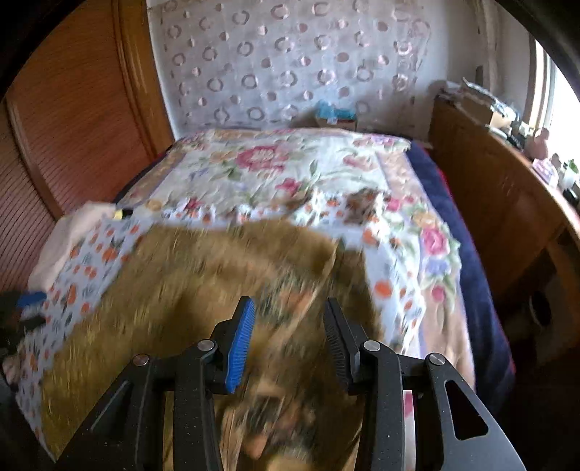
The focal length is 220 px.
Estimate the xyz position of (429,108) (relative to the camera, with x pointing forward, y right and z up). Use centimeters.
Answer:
(133.6, 119.3, 118.5)

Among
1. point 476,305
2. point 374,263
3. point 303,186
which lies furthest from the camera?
point 303,186

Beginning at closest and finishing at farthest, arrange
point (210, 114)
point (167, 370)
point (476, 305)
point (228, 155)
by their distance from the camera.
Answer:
point (167, 370), point (476, 305), point (228, 155), point (210, 114)

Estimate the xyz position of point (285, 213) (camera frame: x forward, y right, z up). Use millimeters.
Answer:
(687, -10, 106)

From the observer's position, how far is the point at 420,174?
2.692 feet

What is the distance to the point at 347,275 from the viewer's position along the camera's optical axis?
0.21m

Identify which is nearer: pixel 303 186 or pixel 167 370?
pixel 167 370

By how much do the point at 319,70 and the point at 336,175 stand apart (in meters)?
1.21

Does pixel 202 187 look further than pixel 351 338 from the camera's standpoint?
Yes

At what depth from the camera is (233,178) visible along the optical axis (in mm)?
857

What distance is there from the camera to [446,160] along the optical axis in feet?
4.27

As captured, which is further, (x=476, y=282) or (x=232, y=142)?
(x=232, y=142)

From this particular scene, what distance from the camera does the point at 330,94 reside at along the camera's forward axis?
148.7 centimetres

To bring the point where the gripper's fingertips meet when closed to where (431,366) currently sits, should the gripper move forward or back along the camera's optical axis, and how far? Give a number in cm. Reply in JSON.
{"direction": "back", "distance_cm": 7.1}

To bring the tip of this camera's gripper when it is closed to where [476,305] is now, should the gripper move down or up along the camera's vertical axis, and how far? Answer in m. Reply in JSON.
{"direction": "down", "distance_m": 0.121}

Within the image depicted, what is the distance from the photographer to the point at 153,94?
53.97 inches

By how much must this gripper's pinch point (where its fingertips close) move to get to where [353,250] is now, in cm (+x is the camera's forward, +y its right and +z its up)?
(10.1, 6.7, 3.4)

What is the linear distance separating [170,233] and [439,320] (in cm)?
57.6

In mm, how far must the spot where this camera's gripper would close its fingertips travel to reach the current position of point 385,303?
112

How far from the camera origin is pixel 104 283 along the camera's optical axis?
23.5cm

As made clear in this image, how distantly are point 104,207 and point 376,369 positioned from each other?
20.62 inches

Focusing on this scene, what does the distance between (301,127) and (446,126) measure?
122.9cm

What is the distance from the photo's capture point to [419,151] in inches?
37.22

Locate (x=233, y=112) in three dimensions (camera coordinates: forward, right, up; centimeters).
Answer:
(167.5, -48.3, 119.7)

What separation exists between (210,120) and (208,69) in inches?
20.00

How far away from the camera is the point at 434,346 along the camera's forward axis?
15.37 inches

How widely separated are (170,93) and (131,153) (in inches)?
45.18
